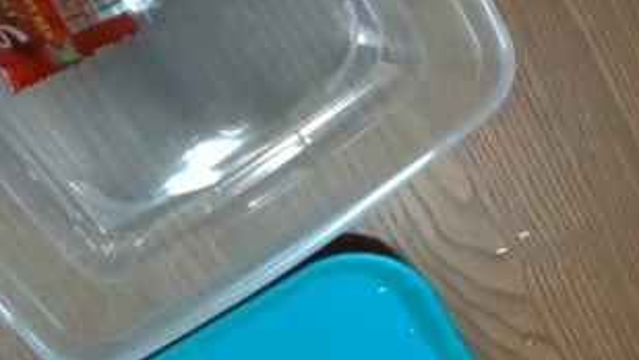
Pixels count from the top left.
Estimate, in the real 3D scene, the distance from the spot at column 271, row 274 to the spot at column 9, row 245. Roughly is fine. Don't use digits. Twelve centimetres.
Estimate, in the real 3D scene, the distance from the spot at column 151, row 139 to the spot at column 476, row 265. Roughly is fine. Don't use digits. Eighteen centimetres.
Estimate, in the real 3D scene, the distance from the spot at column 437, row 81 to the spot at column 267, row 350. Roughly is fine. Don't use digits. Sixteen centimetres.
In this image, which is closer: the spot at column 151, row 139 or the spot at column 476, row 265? The spot at column 151, row 139.
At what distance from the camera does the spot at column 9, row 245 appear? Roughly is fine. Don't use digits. Thirty centimetres.
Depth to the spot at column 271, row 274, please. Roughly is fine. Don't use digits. Thirty-two centimetres.
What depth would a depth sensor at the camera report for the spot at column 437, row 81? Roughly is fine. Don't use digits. Thirty-two centimetres.
